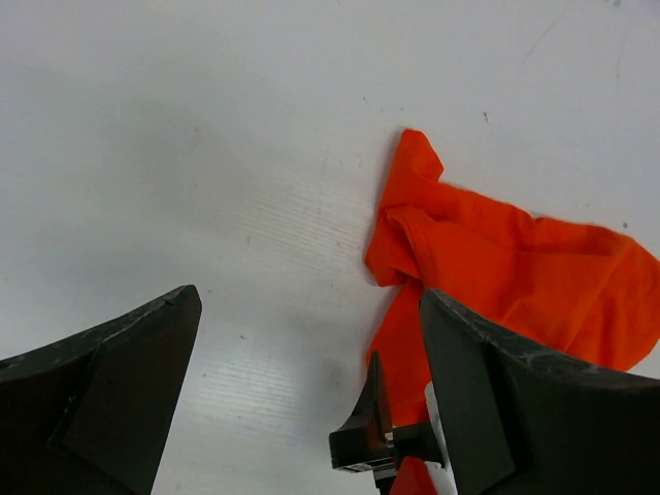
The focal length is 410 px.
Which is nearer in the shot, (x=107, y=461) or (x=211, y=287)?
(x=107, y=461)

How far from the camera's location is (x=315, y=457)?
35.9 centimetres

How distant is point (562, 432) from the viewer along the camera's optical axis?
0.061 meters

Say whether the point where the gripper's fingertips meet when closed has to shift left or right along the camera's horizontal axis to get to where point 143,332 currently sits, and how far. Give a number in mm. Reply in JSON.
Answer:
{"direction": "left", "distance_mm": 41}

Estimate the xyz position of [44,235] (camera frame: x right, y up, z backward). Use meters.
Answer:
(-0.211, 0.012, -0.304)

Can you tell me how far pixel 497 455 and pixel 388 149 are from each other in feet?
1.046

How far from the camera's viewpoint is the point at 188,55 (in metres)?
0.327

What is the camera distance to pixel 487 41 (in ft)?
1.297

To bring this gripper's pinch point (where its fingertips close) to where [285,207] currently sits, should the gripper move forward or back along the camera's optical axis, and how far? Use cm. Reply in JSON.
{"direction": "forward", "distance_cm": 19.9}

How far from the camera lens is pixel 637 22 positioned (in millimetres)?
443

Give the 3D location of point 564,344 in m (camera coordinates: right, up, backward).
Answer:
(0.220, -0.085, -0.364)

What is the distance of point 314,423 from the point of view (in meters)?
0.358

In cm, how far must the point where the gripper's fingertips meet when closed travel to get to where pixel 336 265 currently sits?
21.2

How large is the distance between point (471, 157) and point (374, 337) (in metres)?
0.198

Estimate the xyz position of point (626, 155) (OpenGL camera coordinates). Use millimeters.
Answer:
(335, 106, -440)

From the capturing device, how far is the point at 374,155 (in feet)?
1.208

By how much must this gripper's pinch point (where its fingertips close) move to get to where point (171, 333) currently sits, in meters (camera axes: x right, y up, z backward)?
(-0.042, -0.009, 0.024)

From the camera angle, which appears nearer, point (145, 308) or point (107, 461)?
point (107, 461)

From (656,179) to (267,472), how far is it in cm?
51.4

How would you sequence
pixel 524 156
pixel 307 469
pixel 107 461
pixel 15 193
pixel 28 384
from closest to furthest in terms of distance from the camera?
pixel 28 384
pixel 107 461
pixel 15 193
pixel 307 469
pixel 524 156

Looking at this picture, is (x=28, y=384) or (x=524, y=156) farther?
(x=524, y=156)

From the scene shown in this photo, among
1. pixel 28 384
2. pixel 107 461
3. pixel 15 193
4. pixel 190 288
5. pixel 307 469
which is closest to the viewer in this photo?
pixel 28 384

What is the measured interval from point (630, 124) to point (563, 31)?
0.128 m

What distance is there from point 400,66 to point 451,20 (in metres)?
0.073

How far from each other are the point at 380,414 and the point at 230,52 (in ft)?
0.988

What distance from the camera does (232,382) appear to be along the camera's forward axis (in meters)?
0.341

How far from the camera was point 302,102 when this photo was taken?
35.1cm
